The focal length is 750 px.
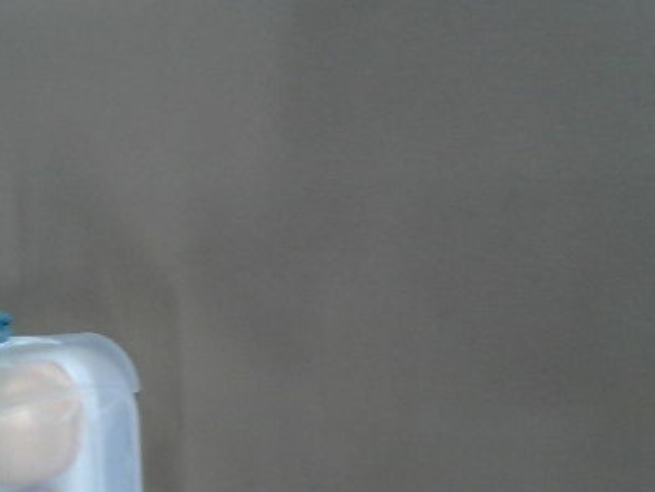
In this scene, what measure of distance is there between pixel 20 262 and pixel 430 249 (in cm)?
15.9

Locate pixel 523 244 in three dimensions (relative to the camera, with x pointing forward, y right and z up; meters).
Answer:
(0.239, 0.061, 0.000)

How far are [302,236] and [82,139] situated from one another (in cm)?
9.5

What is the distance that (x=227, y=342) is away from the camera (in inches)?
10.44

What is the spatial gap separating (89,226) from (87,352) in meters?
0.050

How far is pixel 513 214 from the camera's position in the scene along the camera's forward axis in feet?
0.786

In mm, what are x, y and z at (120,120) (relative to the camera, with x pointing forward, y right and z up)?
(278, -77, 47)

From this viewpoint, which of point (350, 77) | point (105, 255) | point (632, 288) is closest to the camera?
point (632, 288)

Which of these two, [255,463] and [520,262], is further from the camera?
[255,463]

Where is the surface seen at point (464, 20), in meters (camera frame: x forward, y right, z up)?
(0.244, 0.043, 0.071)

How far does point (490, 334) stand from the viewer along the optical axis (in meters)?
0.241

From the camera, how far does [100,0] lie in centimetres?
28.0

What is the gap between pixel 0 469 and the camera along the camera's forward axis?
247mm

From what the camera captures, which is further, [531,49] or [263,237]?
[263,237]

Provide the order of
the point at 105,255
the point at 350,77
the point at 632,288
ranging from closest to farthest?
the point at 632,288, the point at 350,77, the point at 105,255

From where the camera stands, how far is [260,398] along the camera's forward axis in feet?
0.859

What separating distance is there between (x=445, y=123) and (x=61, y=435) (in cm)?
16.1

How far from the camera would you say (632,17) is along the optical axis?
0.231 metres

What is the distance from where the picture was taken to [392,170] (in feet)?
0.820

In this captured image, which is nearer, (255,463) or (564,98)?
(564,98)

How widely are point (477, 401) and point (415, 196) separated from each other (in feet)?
0.224

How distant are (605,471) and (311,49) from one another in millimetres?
163

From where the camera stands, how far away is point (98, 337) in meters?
0.277
